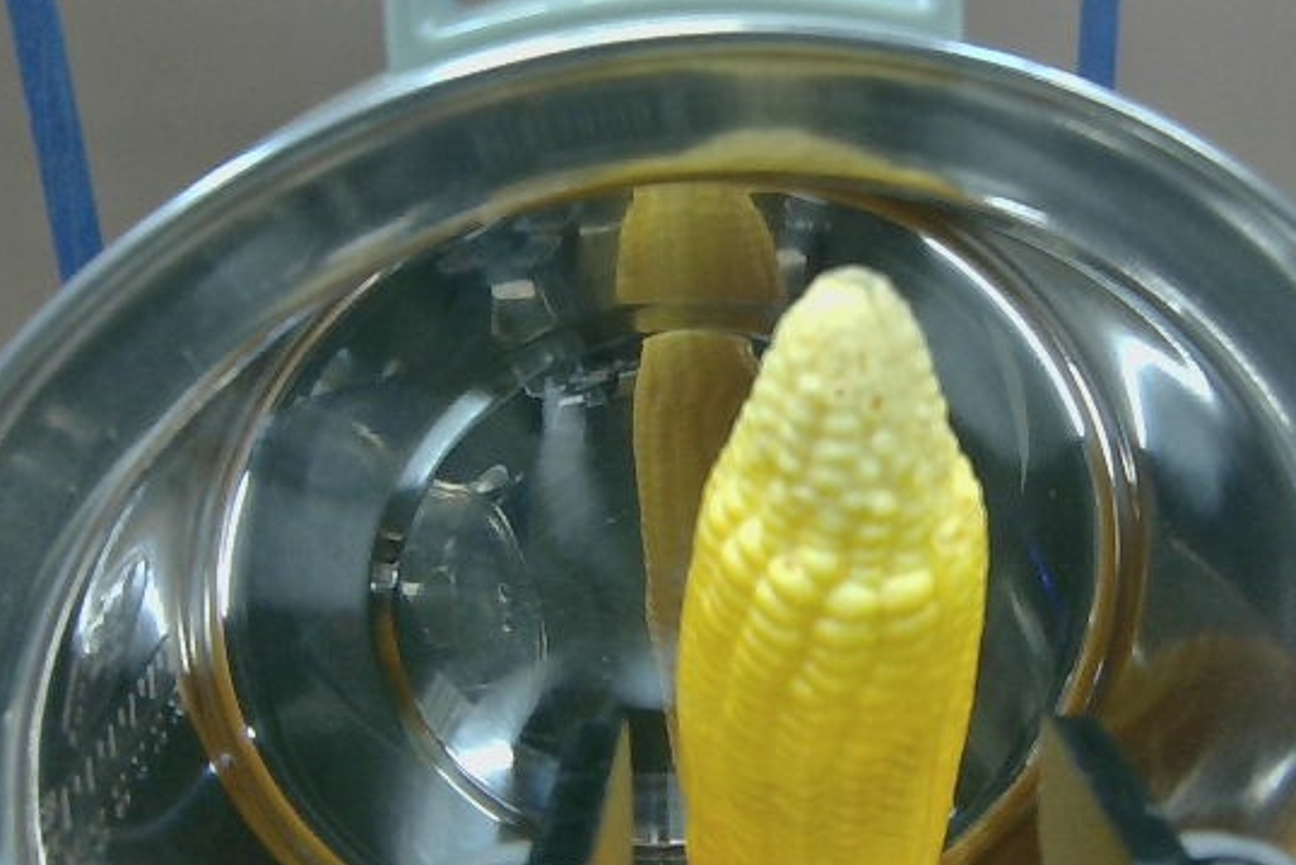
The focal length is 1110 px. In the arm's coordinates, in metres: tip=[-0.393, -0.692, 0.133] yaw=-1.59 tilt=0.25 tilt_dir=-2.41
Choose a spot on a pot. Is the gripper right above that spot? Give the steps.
Pot: at (307, 574)
Where the gripper would land: (830, 775)
Error right in the image ~ -0.090 m
Error up in the image ~ -0.004 m
Image right, in the arm's axes = (cos(yaw), sin(yaw)) = (cos(-1.59), sin(-1.59)) = (-0.019, -1.000)
Image up, in the arm's axes = (-sin(yaw), cos(yaw)) = (1.000, -0.019)
Move = error right * image right + error up * image up = -0.090 * (-0.019, -1.000) + (-0.004) * (1.000, -0.019) = (-0.002, 0.090) m
Target = tip + move = (-0.393, -0.692) + (-0.002, 0.090) = (-0.395, -0.602) m
Distance to move = sqrt((-0.002)**2 + 0.090**2) = 0.090 m
Lined up (within 0.02 m)? 0.090 >= 0.02, so no
